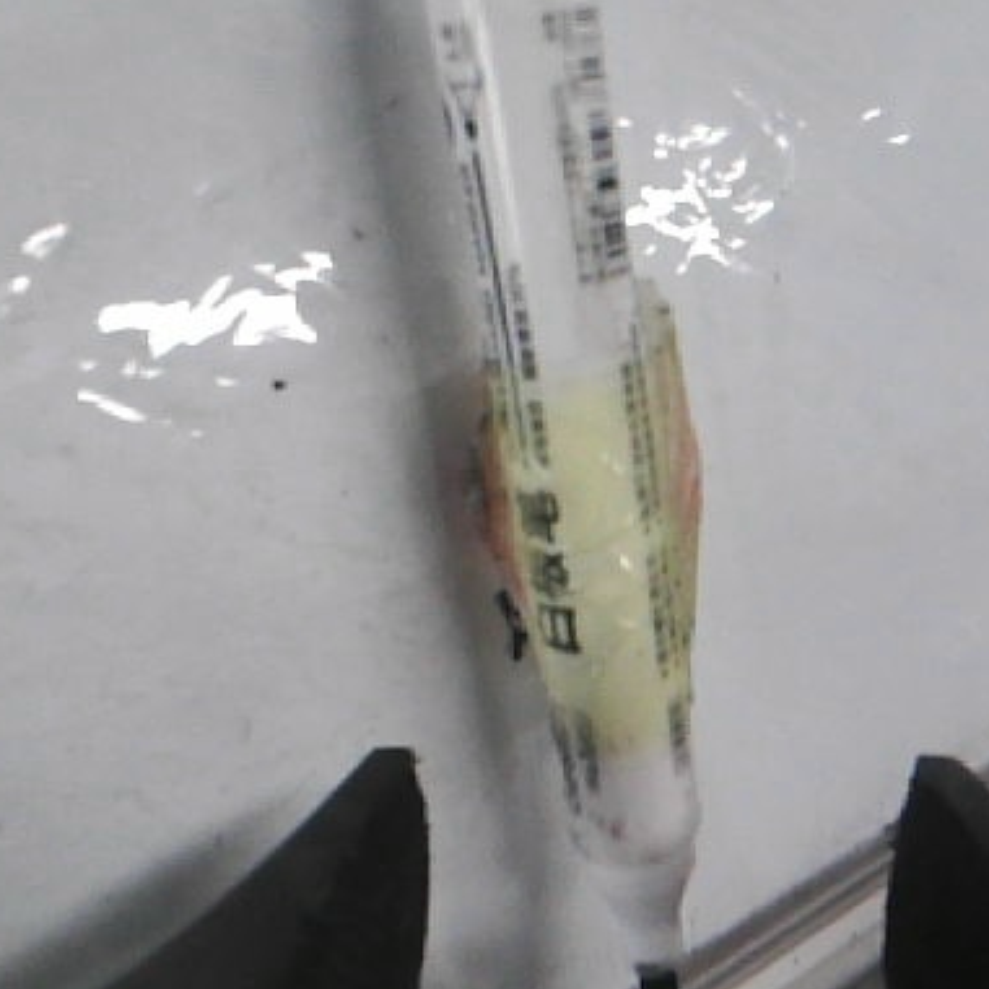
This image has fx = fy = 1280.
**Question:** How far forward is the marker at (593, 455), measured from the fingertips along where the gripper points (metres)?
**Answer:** About 0.026 meters.

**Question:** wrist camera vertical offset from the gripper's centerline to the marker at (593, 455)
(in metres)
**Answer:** Nudge it 0.028 meters up.

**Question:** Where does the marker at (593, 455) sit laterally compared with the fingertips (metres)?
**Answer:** 0.007 meters left, more or less.

